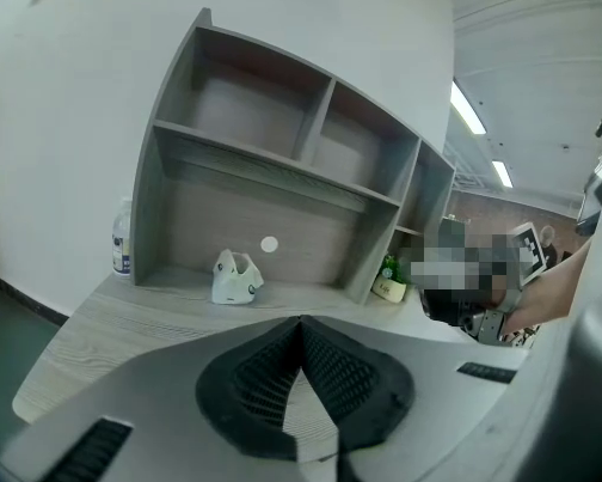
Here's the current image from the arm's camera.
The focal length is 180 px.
Subtracting the depth of pixel (226, 279) from that of pixel (263, 191) gives 93 mm.
Pixel (176, 232) appears at a camera distance of 423 mm.
The distance of pixel (226, 279) from pixel (413, 138) is about 632 mm.
From the lens, pixel (232, 281) is about 378 mm away.
Pixel (466, 184) appears at a camera distance of 3953 mm.
The camera sees pixel (413, 138) at a depth of 431 mm.
The vector from pixel (176, 232) to pixel (263, 191) has a length of 259 mm.
